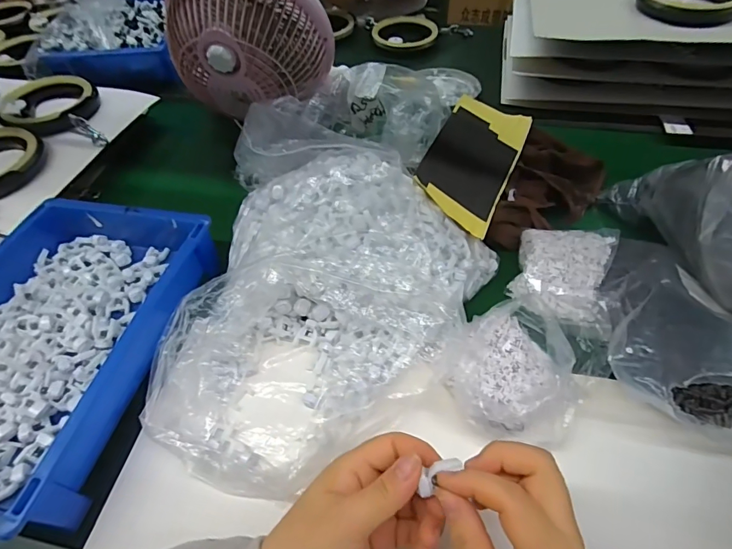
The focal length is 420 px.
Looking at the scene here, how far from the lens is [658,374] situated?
30.9 cm

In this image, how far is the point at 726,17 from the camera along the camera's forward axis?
0.574 m

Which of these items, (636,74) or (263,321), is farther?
(636,74)

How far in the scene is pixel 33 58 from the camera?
676mm

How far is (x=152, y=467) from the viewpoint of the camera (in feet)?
1.217

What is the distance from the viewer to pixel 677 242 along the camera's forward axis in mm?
402

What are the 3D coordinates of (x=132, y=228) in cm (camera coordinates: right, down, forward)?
(-28.1, -5.6, 50.3)

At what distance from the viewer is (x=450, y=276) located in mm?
400

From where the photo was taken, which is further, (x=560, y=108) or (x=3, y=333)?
(x=560, y=108)

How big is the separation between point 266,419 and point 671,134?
0.660 metres

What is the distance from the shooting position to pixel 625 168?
0.662 metres

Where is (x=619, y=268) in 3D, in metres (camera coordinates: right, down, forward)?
(0.248, -0.006, 0.410)

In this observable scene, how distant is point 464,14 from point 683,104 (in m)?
1.888

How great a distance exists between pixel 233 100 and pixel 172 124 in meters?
0.205

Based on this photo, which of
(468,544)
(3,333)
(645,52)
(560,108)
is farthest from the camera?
(560,108)

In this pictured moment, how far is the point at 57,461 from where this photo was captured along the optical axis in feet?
0.974

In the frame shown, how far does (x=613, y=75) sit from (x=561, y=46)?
0.101 meters

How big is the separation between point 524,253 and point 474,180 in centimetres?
9.9

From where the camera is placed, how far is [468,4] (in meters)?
2.145

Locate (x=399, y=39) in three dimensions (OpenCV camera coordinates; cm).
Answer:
(6.1, -43.5, 77.6)

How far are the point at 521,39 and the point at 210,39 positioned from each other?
440 millimetres

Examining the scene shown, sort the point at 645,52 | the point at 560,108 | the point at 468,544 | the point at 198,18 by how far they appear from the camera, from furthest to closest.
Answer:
1. the point at 560,108
2. the point at 645,52
3. the point at 198,18
4. the point at 468,544

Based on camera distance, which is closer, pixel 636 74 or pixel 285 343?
pixel 285 343
